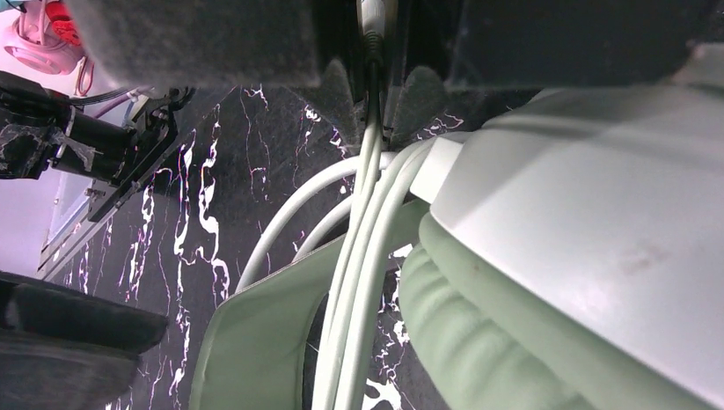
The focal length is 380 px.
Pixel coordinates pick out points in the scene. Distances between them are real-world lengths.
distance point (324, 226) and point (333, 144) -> ~4.9 centimetres.
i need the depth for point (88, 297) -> ~18.2 centimetres.
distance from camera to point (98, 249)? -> ~43.3 centimetres.
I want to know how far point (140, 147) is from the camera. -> ~40.2 centimetres.
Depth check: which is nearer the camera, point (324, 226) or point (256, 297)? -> Point (256, 297).
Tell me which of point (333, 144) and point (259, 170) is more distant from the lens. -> Point (259, 170).
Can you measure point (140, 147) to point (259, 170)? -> ~22.7 centimetres.
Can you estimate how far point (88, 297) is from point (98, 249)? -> ~30.3 centimetres.
